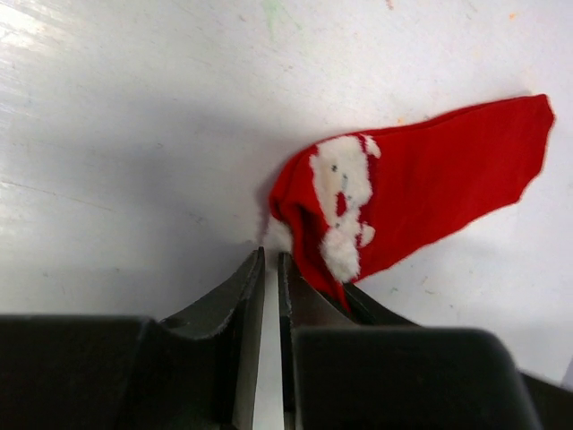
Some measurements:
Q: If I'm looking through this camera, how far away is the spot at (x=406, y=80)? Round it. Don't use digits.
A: seven inches
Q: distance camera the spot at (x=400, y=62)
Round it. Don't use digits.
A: seven inches
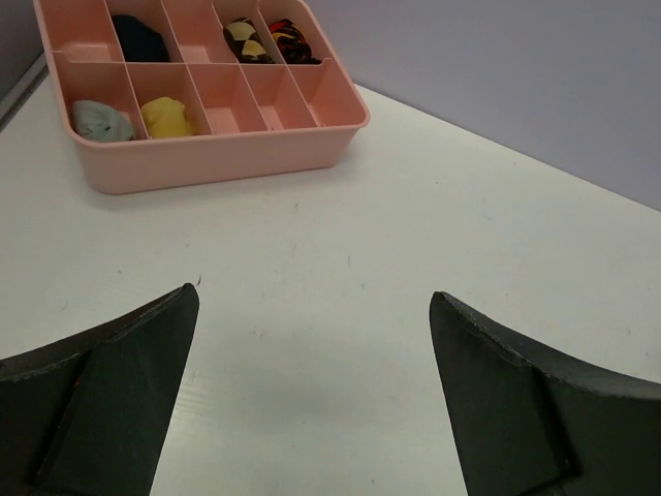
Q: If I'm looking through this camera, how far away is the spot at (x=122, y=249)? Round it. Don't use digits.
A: fifteen inches
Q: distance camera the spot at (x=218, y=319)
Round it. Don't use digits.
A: fifteen inches
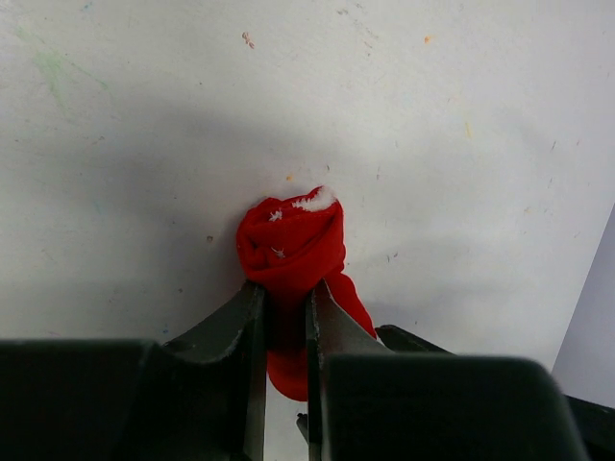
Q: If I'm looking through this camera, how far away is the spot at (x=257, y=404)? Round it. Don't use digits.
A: four inches
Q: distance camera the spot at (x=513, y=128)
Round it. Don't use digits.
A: eleven inches
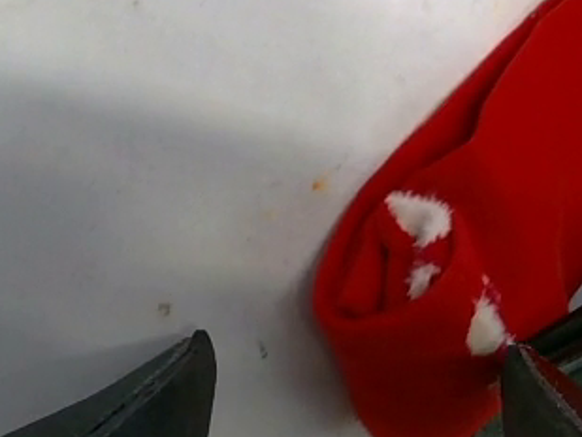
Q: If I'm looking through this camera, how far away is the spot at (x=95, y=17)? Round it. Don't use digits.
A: five inches
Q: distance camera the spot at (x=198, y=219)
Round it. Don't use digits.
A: six inches
